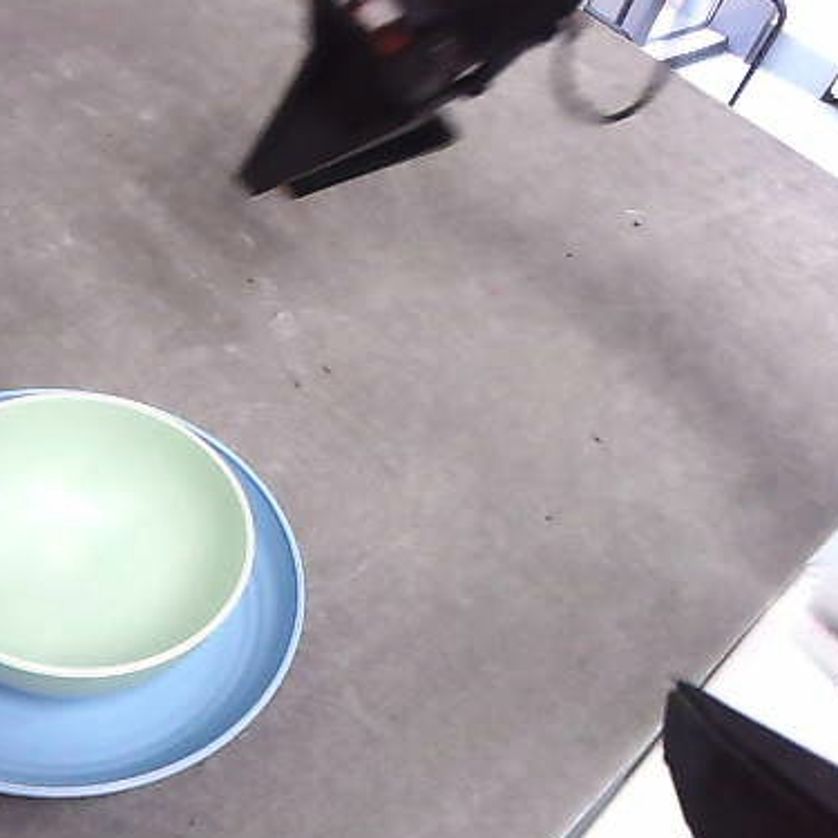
Operator: The green bowl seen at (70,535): left or right of the hand?
Robot: For the green bowl, it's left.
Operator: Should the hand be moved left or right to match up with the blue plate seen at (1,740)?
Robot: Hmm, left.
Operator: How much more forward travel do the fingers need to be level with the blue plate? In inches, please.
Robot: Estimated 8.6 inches.
Operator: What advance is still needed to bring the fingertips level with the green bowl? In inches, please.
Robot: 12.0 inches forward.
